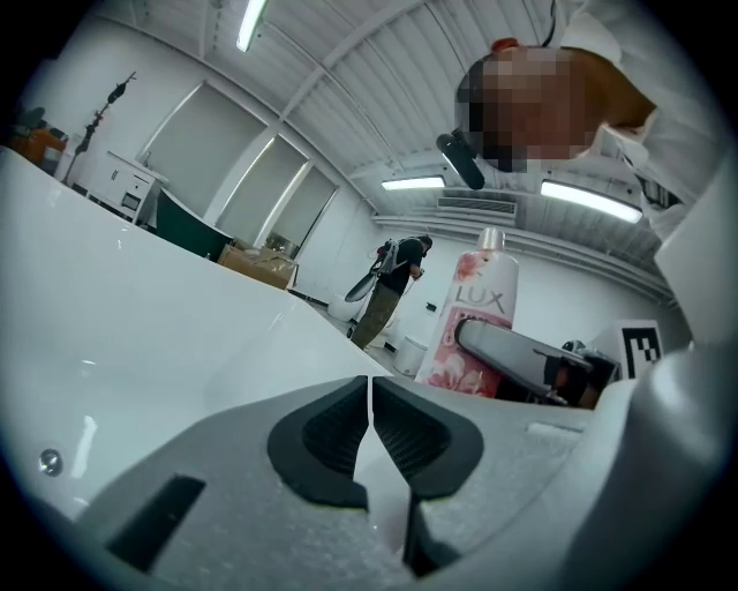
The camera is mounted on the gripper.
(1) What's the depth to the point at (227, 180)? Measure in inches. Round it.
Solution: Approximately 87 in
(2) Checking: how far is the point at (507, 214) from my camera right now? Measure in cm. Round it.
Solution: Approximately 198 cm
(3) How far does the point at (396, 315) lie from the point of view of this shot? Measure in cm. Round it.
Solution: Approximately 314 cm
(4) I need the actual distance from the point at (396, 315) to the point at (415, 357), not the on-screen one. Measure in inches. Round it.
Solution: Approximately 41 in
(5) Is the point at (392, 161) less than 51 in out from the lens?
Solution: No
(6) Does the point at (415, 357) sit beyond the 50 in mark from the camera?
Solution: Yes
